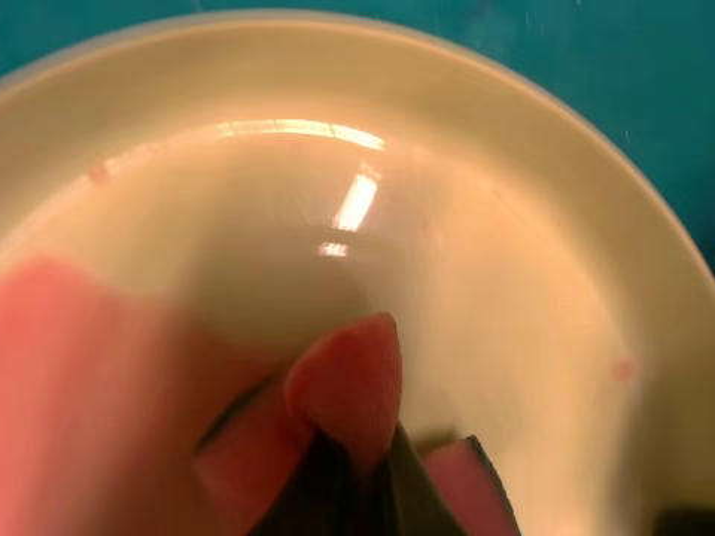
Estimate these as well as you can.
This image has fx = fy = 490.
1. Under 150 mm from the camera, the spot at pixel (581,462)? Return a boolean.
True
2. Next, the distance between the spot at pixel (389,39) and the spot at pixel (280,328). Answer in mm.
65
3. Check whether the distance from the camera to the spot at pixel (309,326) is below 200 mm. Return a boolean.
True
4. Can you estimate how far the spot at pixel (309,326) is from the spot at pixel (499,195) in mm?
53
